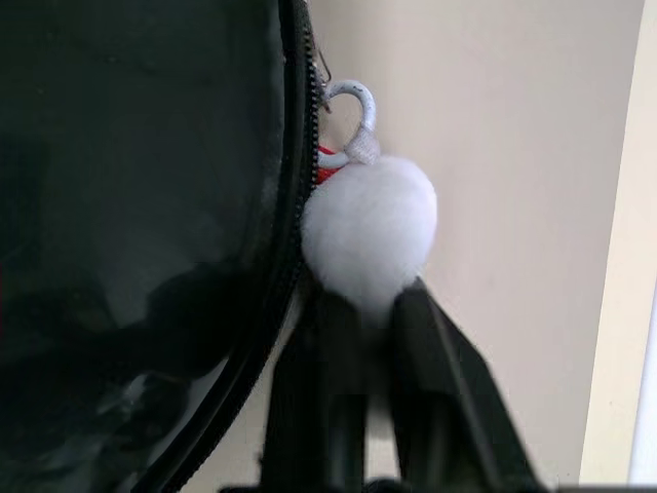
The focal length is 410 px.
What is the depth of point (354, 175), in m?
0.080
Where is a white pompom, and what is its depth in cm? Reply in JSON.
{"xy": [371, 218], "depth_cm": 7.3}
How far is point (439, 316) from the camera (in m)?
0.068
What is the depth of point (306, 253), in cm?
8.2
